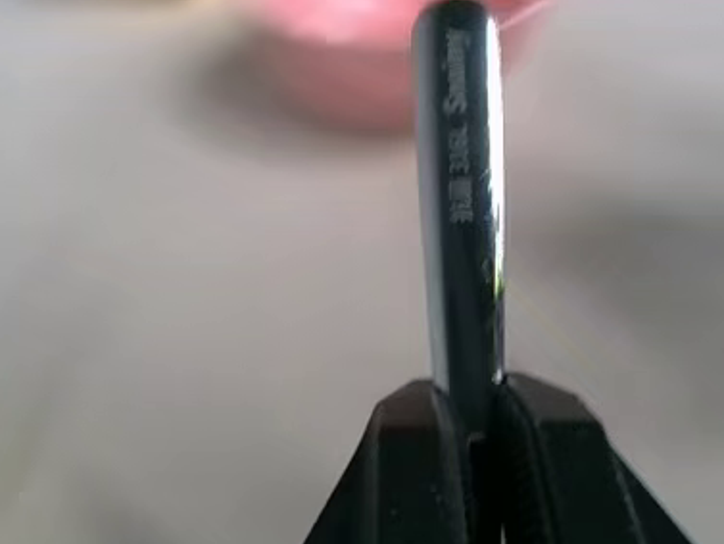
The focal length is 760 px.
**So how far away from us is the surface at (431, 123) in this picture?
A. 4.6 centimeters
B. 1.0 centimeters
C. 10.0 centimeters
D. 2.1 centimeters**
C

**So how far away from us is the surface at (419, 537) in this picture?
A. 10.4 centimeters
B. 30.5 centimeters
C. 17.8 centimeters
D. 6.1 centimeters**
D

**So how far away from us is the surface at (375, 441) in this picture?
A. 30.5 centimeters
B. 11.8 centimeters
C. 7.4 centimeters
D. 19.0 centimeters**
C

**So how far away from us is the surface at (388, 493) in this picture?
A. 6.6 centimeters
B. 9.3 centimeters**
A

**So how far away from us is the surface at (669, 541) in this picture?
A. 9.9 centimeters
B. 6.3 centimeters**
B

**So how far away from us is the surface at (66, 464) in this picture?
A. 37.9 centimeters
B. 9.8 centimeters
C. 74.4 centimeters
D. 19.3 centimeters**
D

